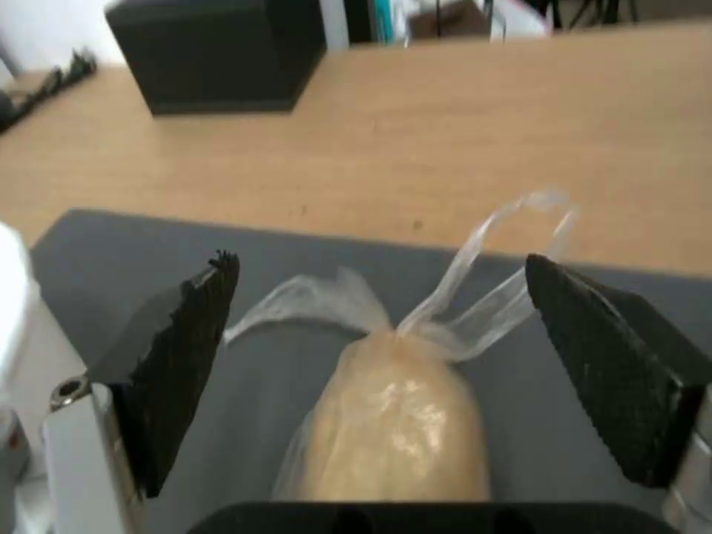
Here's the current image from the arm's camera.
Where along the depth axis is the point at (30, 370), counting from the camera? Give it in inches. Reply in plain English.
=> Measured from the camera, the point at (30, 370) is 6.3 in away.
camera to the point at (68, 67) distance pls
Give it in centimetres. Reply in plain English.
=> The point at (68, 67) has a depth from the camera of 59.1 cm.
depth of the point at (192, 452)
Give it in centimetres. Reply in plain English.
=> The camera sees the point at (192, 452) at a depth of 18.7 cm.
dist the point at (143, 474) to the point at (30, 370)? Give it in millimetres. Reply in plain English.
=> The actual distance between the point at (143, 474) and the point at (30, 370) is close to 133 mm.
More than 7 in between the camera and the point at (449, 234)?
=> Yep.
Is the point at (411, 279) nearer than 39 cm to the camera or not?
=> Yep.
